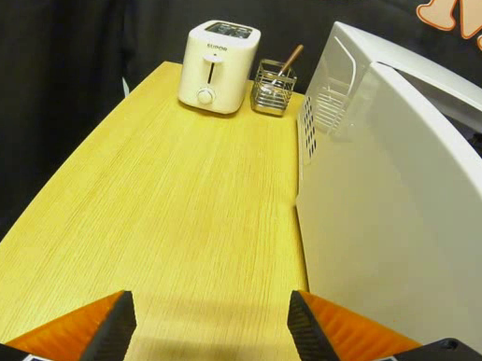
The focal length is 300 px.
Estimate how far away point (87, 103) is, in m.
0.68
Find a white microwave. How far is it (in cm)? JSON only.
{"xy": [354, 73], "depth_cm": 30.4}
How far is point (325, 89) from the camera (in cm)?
42.7
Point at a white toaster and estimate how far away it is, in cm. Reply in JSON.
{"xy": [219, 65], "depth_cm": 49.0}
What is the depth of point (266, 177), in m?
0.46
